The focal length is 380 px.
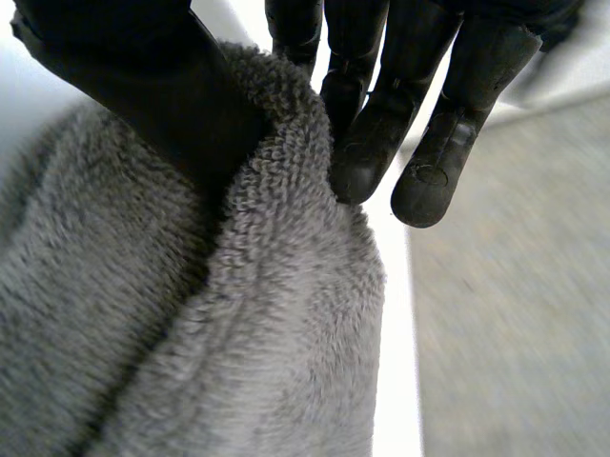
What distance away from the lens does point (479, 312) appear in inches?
24.23

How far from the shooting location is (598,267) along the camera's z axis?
1.861 ft

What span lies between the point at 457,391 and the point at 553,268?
250 millimetres

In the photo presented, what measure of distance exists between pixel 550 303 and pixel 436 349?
0.618ft

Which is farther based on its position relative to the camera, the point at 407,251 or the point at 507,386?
the point at 407,251

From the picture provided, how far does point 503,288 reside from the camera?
0.616m

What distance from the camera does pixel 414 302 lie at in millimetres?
676

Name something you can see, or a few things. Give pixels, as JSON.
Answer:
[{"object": "towel", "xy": [239, 362]}]

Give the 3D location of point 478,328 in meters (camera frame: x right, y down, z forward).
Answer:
(0.287, 0.168, 0.605)

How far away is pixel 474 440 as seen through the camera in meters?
0.534

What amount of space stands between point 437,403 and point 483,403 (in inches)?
2.58

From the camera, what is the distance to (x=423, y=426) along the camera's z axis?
0.572 metres

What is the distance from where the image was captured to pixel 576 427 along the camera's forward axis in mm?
489

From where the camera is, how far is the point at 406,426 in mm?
514

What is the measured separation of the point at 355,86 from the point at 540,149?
0.726m

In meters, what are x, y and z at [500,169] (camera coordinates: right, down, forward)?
(0.388, -0.108, 0.728)

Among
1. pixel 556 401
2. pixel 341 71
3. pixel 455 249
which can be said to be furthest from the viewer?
pixel 455 249

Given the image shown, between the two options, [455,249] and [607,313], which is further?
[455,249]
